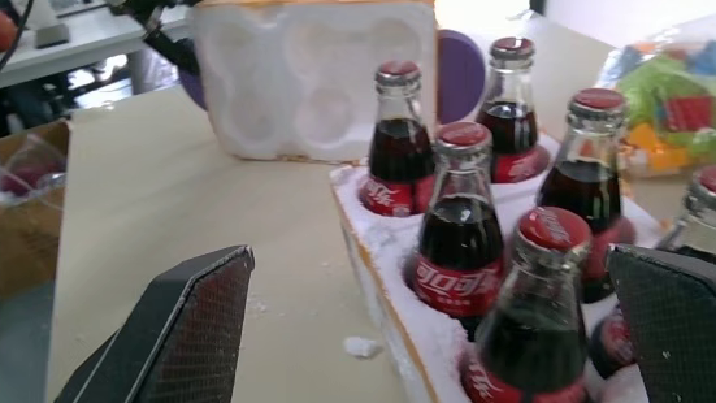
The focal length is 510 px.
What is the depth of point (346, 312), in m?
0.406
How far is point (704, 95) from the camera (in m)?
0.463
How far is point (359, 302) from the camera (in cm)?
41.4
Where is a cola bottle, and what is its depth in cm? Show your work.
Location: (395, 190)
Edges: (393, 215), (413, 63)
Size in the image = √((413 − 393)² + (215 − 63)²) = 153 px
Physical size ≈ 9.8 cm
Depth = focal length × physical size / size in the image = 510 × 9.8 / 153 = 32.7 cm
